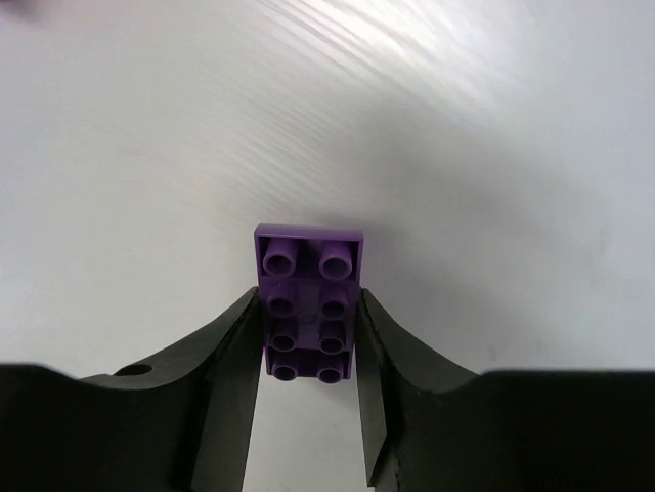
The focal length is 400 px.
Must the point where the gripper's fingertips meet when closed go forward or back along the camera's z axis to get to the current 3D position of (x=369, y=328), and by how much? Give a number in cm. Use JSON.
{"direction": "back", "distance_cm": 4.5}

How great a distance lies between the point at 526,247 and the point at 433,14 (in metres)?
0.107

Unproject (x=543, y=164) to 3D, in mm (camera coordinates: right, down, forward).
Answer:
(92, -37, 169)

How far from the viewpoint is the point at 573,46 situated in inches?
6.00

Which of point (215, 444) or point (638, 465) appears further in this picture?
point (215, 444)

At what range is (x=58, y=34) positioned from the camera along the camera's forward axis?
0.598ft

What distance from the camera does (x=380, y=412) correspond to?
0.259 ft

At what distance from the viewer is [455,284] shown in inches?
7.61

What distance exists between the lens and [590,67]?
0.154 metres

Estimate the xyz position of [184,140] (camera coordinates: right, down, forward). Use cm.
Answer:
(-6.8, -5.3, 19.0)

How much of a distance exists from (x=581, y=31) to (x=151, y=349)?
0.858ft

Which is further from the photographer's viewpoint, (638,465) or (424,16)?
(424,16)

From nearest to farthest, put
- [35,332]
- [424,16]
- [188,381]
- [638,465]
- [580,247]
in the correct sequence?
[638,465], [188,381], [424,16], [580,247], [35,332]

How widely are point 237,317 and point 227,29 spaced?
12.9cm

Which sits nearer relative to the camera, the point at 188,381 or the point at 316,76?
the point at 188,381

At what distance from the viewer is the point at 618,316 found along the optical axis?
186 mm

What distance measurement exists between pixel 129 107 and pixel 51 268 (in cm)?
11.0

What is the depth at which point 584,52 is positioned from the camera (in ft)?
0.500

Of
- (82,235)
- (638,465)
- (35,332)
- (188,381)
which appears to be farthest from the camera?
(35,332)

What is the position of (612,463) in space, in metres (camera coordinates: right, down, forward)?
(0.021, 0.016, 0.029)

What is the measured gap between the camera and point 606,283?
0.181m

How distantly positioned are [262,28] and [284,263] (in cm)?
10.9

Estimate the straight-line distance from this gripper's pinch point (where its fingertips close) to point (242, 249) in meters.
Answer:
0.070

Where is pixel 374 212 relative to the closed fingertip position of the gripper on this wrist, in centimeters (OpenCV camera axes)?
(2.8, -3.5, 3.8)

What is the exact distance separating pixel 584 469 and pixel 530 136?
0.165 m

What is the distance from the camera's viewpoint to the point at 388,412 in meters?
0.070

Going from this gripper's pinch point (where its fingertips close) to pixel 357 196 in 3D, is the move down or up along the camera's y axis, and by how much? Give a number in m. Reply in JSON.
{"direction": "up", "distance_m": 0.042}
